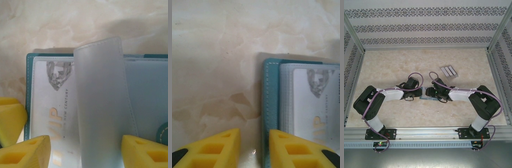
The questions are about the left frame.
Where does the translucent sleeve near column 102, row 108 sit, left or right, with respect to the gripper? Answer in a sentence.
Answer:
Compared with the jaws, the translucent sleeve near column 102, row 108 is off to the right.
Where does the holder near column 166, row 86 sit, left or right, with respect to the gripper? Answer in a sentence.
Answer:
Compared with the jaws, the holder near column 166, row 86 is off to the right.
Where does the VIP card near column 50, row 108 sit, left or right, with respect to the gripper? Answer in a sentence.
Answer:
Compared with the jaws, the VIP card near column 50, row 108 is off to the left.
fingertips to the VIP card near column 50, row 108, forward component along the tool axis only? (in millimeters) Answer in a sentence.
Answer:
The forward distance from the fingertips along the gripper's axis to the VIP card near column 50, row 108 is 27 millimeters.
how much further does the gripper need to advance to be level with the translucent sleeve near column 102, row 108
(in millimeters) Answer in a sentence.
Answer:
Looking down the gripper's axis, the fingertips are behind the translucent sleeve near column 102, row 108 by 9 millimeters.
